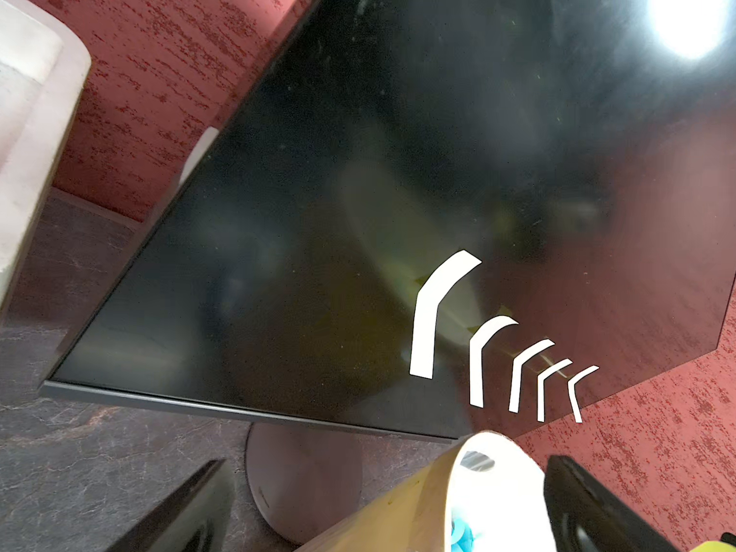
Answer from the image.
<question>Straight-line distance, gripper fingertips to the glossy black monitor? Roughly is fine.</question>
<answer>126 millimetres</answer>
